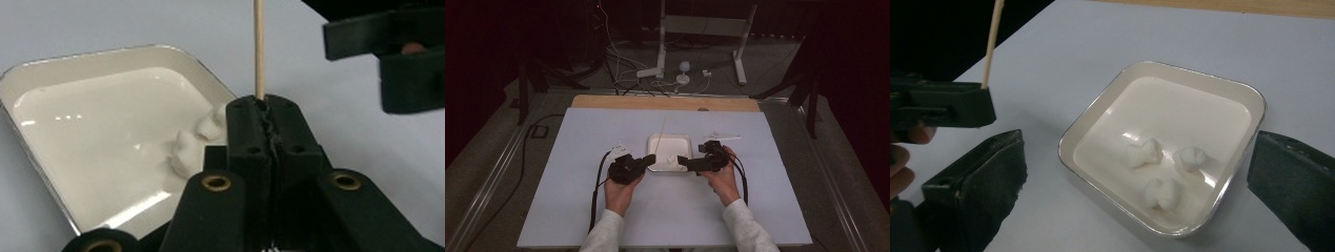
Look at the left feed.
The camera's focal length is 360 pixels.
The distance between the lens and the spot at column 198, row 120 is 0.266 m.
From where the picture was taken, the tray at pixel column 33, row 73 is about 0.225 m away.
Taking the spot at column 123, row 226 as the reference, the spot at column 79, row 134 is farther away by 0.031 m.
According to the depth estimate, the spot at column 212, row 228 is 0.061 m from the camera.
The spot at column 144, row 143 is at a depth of 0.234 m.
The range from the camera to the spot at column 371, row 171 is 0.306 m.
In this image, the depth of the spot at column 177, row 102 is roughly 0.275 m.
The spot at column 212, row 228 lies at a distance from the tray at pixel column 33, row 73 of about 0.209 m.
